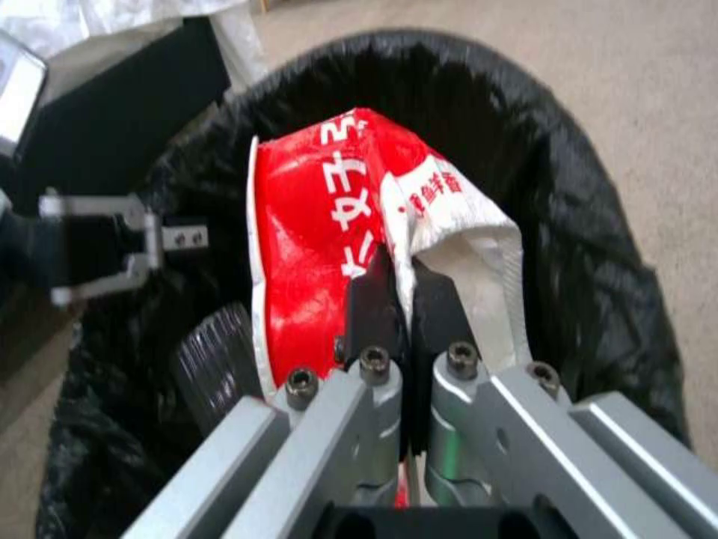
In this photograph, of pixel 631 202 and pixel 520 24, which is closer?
pixel 631 202

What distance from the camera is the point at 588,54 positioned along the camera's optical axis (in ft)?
3.198

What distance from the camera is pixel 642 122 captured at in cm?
75.0

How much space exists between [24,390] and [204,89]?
1.997 feet

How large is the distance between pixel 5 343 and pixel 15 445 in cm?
26.7

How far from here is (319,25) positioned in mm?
1814

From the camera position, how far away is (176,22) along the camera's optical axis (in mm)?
809

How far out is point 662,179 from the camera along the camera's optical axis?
0.643 m

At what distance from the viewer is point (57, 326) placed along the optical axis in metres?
0.827

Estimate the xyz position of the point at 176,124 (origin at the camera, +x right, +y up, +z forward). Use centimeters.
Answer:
(-42.9, 24.7, 84.5)

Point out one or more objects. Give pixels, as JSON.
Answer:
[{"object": "packet", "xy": [322, 225]}]

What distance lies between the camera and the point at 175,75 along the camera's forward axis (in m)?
0.821

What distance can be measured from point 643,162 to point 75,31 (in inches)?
40.60

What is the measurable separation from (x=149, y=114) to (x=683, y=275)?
3.276 feet

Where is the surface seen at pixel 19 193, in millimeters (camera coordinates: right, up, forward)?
(-604, 96, 642)

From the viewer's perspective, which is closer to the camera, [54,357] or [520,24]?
[54,357]

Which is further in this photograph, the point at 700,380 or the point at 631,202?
the point at 631,202

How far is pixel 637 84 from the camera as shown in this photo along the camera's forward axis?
32.98 inches
